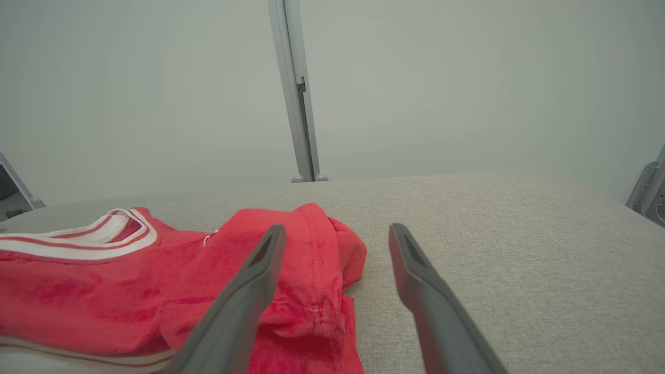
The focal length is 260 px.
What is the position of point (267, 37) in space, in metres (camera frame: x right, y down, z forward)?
(-0.154, -0.407, 0.610)

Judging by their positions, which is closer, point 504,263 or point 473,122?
point 504,263

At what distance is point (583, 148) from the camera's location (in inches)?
26.79

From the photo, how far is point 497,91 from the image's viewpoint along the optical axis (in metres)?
0.630

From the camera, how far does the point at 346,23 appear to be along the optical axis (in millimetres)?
584

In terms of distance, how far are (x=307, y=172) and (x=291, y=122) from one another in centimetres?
15.3

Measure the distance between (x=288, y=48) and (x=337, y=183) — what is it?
1.379 ft

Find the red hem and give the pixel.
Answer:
(311, 269)

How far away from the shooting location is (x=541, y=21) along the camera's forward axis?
1.800ft

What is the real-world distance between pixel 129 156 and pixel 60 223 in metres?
0.470

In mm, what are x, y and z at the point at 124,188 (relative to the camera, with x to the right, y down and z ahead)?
(-693, -60, 842)

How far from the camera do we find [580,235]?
0.260m

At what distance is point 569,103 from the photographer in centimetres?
62.8

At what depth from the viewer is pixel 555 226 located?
0.910 feet

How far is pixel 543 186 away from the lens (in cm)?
36.0

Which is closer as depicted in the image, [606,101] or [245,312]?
[245,312]

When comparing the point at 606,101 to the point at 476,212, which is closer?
the point at 476,212

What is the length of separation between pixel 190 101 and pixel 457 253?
0.753 meters
